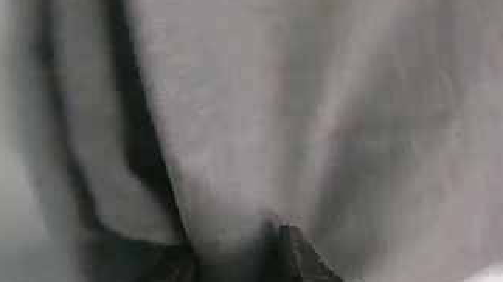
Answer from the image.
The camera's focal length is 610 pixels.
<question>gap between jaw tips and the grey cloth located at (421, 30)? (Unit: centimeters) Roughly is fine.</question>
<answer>8 cm</answer>
